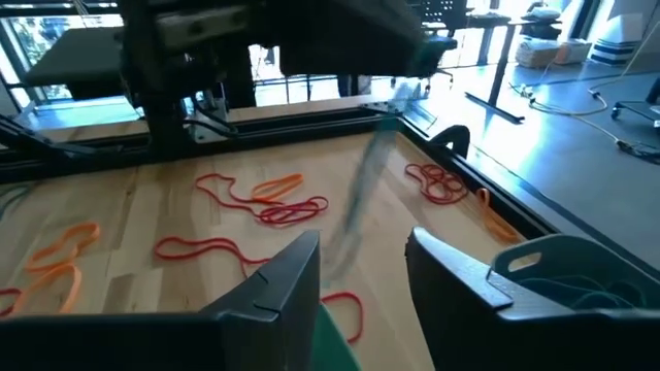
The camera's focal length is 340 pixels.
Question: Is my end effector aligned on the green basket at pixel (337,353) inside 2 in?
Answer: No

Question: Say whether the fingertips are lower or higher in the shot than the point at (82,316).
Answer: Higher

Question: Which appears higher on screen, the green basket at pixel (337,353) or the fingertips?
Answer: The fingertips

